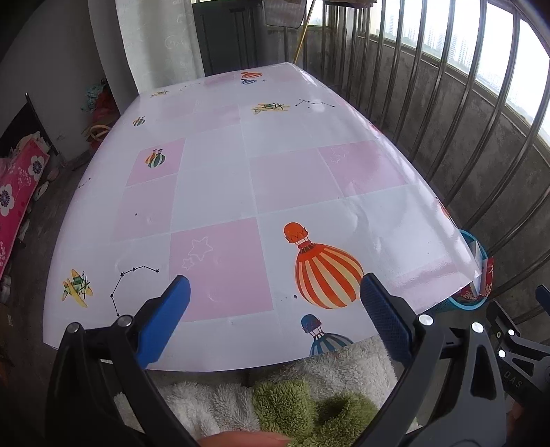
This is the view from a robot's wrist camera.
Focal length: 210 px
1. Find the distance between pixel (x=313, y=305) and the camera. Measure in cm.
15.9 cm.
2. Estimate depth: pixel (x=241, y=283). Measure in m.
0.173 m.
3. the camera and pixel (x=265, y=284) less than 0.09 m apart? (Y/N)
N.
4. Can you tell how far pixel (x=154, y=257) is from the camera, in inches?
7.5 in.
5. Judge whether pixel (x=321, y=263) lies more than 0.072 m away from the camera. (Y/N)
Y.
